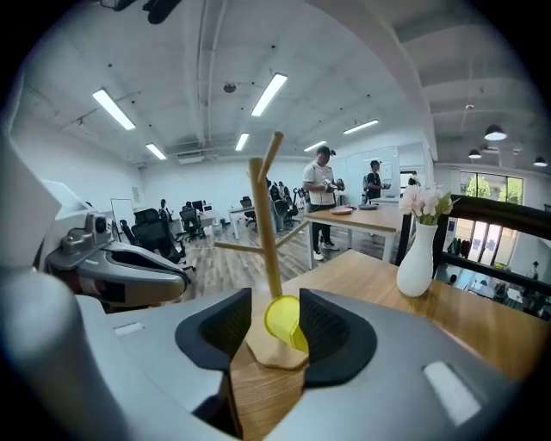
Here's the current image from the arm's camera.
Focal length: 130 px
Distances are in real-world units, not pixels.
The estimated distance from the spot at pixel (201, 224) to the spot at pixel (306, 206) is 402.2 cm.
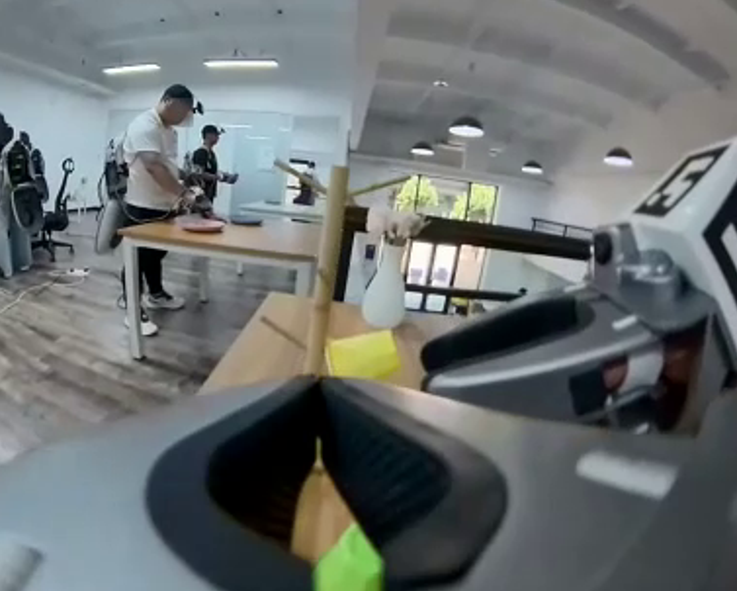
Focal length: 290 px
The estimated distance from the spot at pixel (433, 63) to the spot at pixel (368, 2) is 397.5 cm.
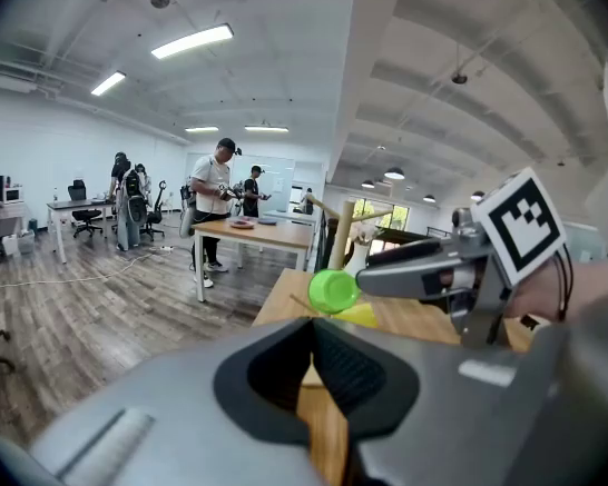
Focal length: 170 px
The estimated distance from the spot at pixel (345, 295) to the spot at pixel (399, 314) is 50.4 cm.
